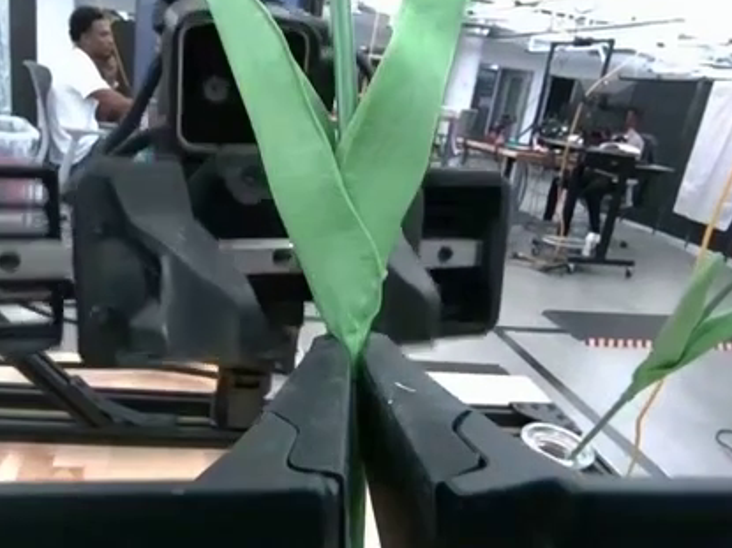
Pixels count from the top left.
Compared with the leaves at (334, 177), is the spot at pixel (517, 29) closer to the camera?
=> nope
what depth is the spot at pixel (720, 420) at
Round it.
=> 2.9m
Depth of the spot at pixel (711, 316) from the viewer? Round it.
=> 0.4m
